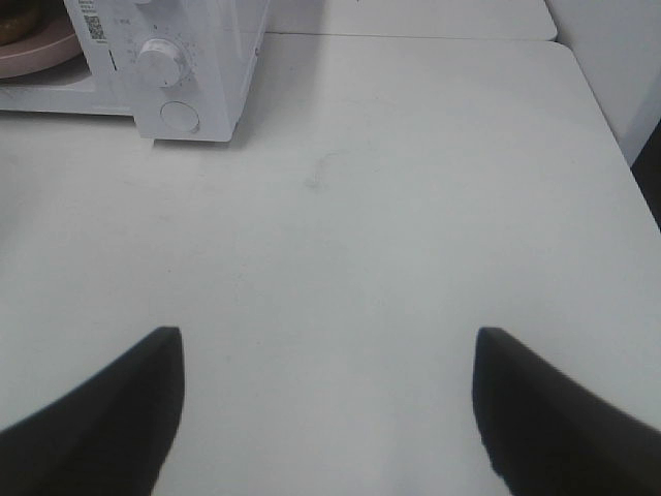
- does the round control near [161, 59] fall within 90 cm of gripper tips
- Yes
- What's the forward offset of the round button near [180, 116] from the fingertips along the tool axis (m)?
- 0.406 m
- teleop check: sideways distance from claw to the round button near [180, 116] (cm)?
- 13.7 cm to the left
